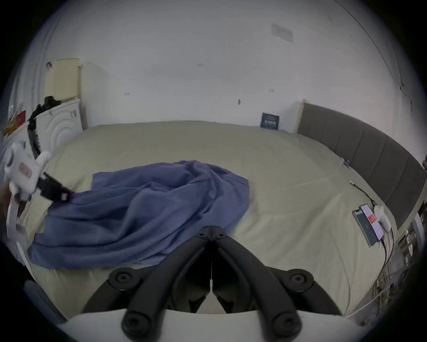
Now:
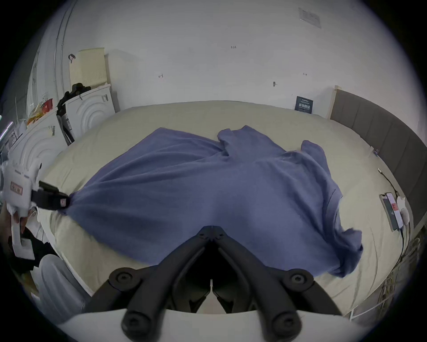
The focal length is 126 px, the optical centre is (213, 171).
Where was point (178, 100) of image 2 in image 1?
[142, 119]
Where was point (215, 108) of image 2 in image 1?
[172, 131]
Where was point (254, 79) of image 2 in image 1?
[219, 97]
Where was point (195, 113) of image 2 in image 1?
[149, 138]
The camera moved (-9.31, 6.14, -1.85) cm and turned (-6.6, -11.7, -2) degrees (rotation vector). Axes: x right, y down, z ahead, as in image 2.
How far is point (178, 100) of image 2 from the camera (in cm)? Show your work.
Match in image 1: (142, 119)
Lens distortion: too large to triangulate
Depth ≈ 100.8 cm
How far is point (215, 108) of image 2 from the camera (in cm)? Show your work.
Match in image 1: (172, 131)
Lens distortion: too large to triangulate
Depth ≈ 66.2 cm
